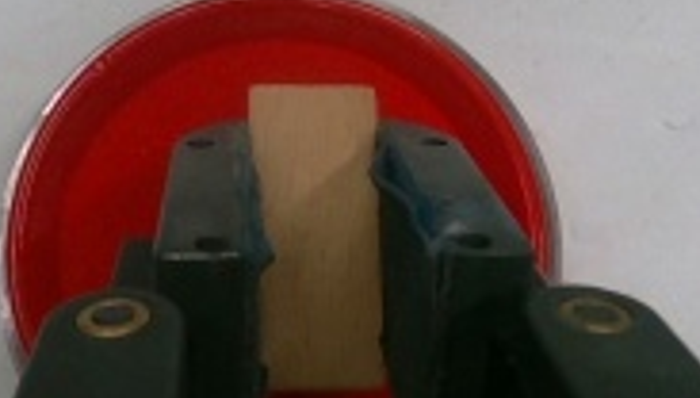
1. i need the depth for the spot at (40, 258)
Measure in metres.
Around 0.114 m.
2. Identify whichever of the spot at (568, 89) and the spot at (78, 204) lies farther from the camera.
The spot at (568, 89).
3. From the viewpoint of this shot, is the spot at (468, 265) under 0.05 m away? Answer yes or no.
No.
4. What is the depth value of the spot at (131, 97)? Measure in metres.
Around 0.121 m.
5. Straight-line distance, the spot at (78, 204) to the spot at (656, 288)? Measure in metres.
Around 0.089 m.
